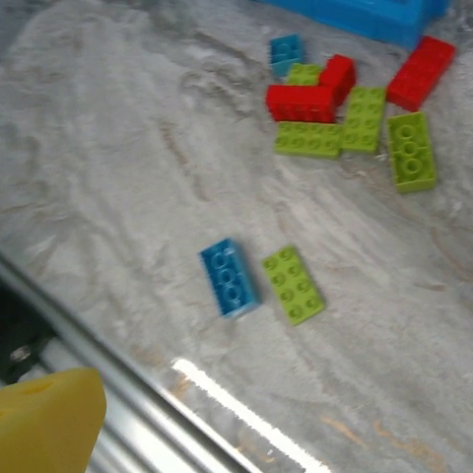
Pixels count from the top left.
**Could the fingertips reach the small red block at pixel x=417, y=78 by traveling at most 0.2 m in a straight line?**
nope

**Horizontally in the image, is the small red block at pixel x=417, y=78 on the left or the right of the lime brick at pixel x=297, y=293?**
right

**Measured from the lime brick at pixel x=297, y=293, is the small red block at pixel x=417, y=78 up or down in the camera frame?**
up

